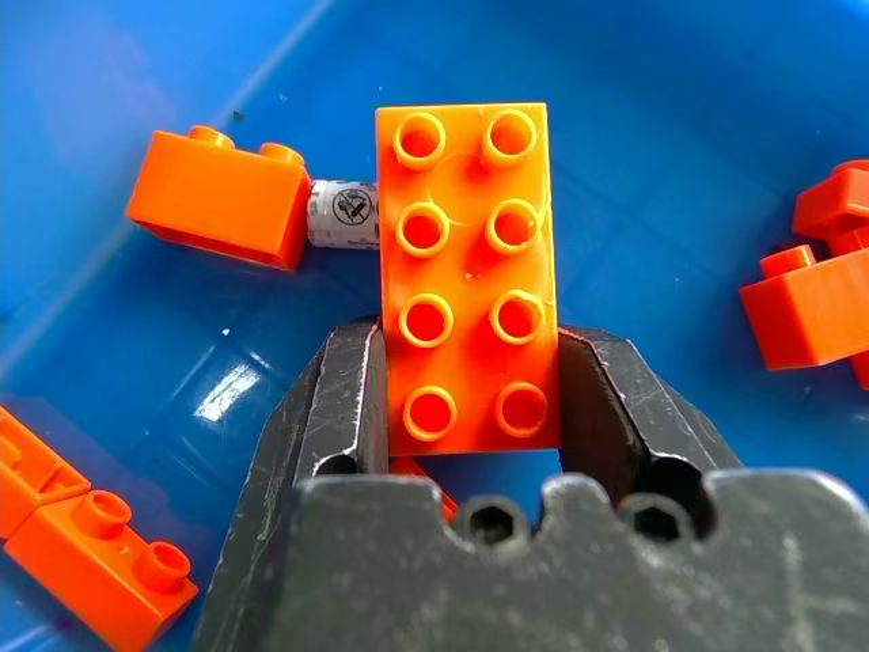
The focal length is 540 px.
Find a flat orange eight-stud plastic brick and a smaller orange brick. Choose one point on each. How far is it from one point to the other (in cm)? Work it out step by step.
Flat orange eight-stud plastic brick: at (469, 279), depth ≈ 9.2 cm
Smaller orange brick: at (224, 197), depth ≈ 11.2 cm
Offset across the image ≈ 5.3 cm
Depth offset = 11.2 - 9.2 = 2.0 cm
Total distance = sqrt(offset across the image^2 + depth offset^2) = sqrt(5.3^2 + 2.0^2) = 5.7 cm
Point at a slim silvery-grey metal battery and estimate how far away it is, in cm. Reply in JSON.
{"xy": [341, 213], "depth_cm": 11.6}
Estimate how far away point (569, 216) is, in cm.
13.4
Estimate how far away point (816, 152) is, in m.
0.138
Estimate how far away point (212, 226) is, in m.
0.111
